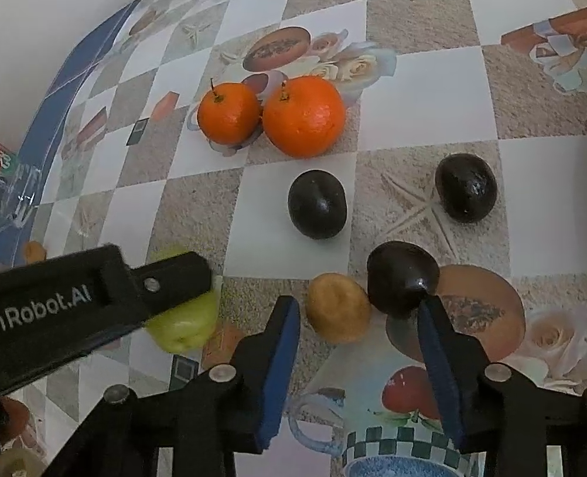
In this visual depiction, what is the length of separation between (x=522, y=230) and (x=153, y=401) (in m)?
0.138

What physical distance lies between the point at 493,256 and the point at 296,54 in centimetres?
17.5

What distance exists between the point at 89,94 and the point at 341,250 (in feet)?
1.265

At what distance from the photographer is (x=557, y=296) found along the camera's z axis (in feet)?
0.348

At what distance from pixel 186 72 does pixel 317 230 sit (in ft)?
0.682

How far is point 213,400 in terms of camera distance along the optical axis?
7.2cm

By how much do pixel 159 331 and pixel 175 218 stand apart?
86mm

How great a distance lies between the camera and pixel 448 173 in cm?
12.1

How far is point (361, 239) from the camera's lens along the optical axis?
153 millimetres

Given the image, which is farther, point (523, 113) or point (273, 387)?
point (523, 113)

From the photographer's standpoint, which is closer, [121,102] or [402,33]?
[402,33]

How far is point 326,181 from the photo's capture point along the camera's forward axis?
145 mm

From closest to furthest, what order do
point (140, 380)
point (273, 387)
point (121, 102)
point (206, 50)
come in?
point (273, 387)
point (140, 380)
point (206, 50)
point (121, 102)

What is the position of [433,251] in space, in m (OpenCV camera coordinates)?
(0.056, 0.006, 0.136)

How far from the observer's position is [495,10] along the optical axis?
0.153m

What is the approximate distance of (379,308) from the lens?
0.130m

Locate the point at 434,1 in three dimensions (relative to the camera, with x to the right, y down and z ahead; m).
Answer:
(0.082, -0.147, 0.174)

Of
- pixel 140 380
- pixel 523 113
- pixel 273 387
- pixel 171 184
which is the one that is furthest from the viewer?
pixel 171 184

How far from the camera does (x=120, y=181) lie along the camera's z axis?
263 mm

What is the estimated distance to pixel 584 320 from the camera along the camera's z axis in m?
0.098

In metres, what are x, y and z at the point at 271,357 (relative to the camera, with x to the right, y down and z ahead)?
(-0.006, 0.030, 0.089)

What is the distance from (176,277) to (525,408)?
123mm

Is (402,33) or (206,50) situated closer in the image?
(402,33)
